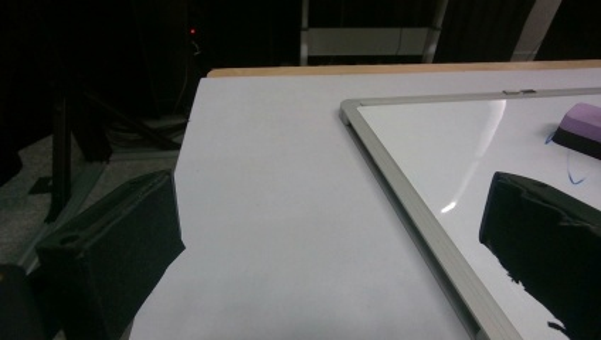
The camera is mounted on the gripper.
Q: At what distance from the camera does the spot at 258,318 appear?
A: 16.4cm.
Q: Check whether the distance from the camera to the eraser @ 583,128 is below 40cm. Return a boolean.
A: True
Q: Can you estimate how far the spot at 581,267 is from the eraser @ 583,128?
A: 29.9cm.
Q: Distance, the spot at 209,38 to the spot at 462,36?
A: 161.7cm.
Q: Tell me if the spot at 581,267 is farther away than the spot at 74,165. Return a boolean.
A: False
Q: Depth to the spot at 462,36, please.
A: 201.3cm.
Q: Compute the depth of the spot at 519,20 in camera coordinates.
A: 207.6cm.
